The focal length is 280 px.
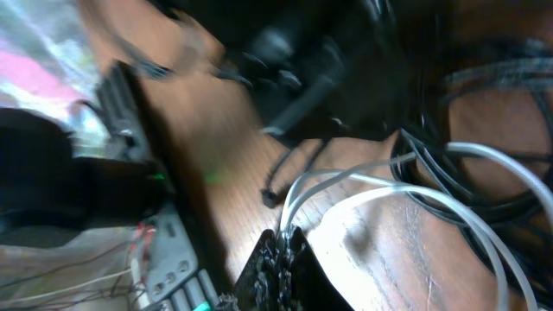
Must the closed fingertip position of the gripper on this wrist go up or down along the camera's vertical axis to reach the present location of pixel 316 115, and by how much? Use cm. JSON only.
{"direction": "up", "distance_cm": 4.7}

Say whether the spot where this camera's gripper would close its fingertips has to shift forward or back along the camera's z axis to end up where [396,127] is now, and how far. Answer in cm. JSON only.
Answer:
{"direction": "forward", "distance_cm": 6.9}

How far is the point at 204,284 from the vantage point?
0.235 m

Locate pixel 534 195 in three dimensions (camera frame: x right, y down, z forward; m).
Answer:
(0.133, 0.021, 0.142)

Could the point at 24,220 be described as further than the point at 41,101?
No

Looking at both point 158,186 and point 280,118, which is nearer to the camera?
point 280,118

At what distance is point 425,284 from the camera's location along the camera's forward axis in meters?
0.171

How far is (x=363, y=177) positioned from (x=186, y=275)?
0.542 feet

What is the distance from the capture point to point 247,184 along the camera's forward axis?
25.3 centimetres

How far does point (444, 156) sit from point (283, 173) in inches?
4.62

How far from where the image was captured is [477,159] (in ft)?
0.549

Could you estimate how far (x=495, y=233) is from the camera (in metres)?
0.152

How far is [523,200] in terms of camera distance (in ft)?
0.470

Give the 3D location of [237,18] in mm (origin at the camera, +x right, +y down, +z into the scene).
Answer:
(-11, -40, 82)

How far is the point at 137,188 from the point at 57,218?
0.069 metres

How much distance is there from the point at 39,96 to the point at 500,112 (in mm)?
949

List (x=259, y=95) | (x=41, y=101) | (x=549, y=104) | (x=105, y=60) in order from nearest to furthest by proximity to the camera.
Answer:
1. (x=259, y=95)
2. (x=549, y=104)
3. (x=105, y=60)
4. (x=41, y=101)

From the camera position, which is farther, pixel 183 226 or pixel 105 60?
pixel 105 60

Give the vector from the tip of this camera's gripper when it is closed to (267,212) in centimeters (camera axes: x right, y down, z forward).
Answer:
(-0.5, 1.5, 14.3)

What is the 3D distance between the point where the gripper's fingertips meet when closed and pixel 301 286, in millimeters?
31

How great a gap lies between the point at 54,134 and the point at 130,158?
0.104 meters

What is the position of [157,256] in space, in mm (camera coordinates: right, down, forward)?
(-105, 92, 253)

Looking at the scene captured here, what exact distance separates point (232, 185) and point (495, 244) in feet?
0.641

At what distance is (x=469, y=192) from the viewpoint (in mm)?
159

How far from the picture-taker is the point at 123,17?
42.2cm

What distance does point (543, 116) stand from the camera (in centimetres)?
15.5

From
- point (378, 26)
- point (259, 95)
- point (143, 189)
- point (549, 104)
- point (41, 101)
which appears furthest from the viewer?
point (41, 101)
